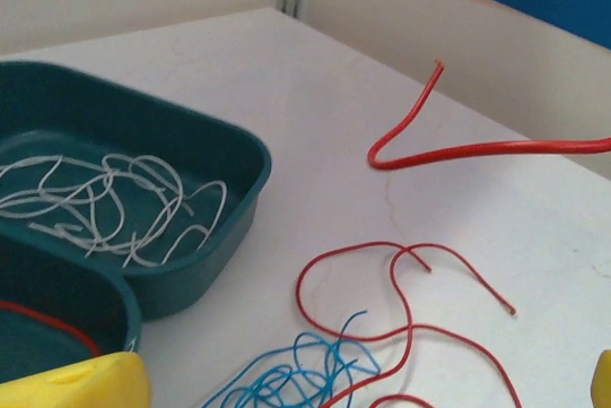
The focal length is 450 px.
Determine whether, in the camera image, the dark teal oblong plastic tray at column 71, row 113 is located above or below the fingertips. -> above
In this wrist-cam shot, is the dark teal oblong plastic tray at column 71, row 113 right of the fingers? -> no
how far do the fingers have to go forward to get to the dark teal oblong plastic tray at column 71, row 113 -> about 30.3 centimeters
